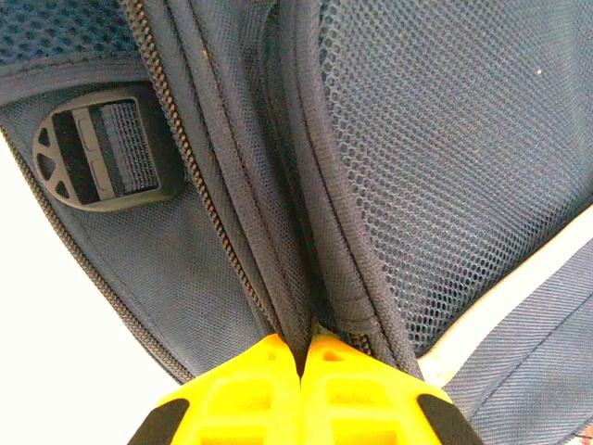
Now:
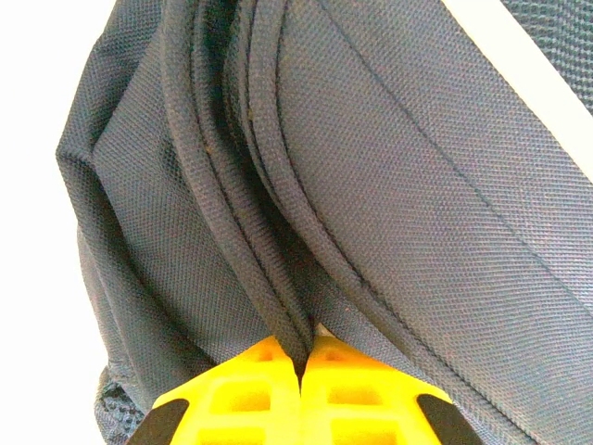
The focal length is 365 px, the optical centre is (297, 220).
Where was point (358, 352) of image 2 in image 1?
moved
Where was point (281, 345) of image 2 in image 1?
moved
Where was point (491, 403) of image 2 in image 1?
out of view
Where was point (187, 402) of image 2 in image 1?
on the gripper
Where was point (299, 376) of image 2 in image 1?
moved
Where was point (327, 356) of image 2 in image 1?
moved
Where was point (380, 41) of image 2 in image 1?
out of view
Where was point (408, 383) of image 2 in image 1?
on the gripper
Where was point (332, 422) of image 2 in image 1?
on the gripper
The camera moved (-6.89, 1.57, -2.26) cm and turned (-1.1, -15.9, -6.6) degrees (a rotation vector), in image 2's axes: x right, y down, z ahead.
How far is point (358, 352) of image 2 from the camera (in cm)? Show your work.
Match in image 1: it moved, so can't triangulate
Estimated depth ~ 8.1 cm
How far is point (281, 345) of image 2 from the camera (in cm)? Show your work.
Match in image 1: it moved, so can't triangulate
Estimated depth ~ 8.3 cm
